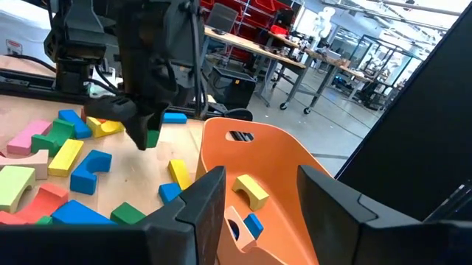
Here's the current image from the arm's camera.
### If a text caption were centered exactly between the pink block near (18, 146) and the short yellow block near (178, 168), on which side of the caption would the short yellow block near (178, 168) be: left or right?
right

### Which side of the short yellow block near (178, 168) is the inner side, facing the pink block near (18, 146), in the image, right or left?
left

